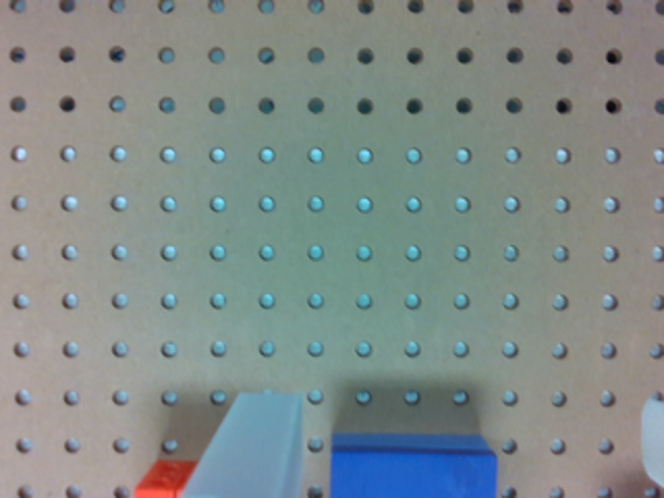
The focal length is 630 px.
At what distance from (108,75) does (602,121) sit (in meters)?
0.25

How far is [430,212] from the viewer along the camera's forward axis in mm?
330

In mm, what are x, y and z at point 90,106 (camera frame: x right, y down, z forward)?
(-125, -72, 329)

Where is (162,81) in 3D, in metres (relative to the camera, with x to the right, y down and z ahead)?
(-0.087, -0.085, 0.328)

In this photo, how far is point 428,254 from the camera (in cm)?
33.1

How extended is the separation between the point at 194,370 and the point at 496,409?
0.525 ft

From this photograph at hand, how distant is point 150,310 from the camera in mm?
332

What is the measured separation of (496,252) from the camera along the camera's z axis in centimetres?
33.1

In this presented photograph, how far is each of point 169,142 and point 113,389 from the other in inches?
5.19

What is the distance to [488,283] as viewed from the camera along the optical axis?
0.33 metres

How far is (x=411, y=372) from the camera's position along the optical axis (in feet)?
1.10

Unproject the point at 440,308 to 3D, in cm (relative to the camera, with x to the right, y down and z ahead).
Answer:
(5.6, 3.2, 33.3)

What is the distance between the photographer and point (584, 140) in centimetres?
32.9

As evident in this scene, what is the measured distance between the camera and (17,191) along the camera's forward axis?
330 millimetres

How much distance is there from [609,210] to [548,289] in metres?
0.05

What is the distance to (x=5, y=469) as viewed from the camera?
1.102ft

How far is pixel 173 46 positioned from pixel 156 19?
16 mm

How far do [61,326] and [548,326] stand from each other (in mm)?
253
